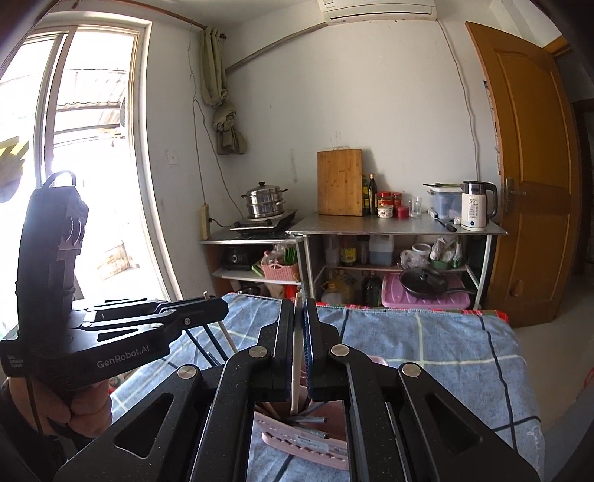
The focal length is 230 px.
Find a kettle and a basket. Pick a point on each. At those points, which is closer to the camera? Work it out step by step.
Kettle: at (475, 216), depth ≈ 83.4 cm
Basket: at (275, 271), depth ≈ 133.0 cm
Compare the depths: 83.4 < 133.0
Answer: kettle
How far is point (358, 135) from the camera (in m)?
1.326
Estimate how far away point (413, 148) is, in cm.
121.4
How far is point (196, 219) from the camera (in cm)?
141.2
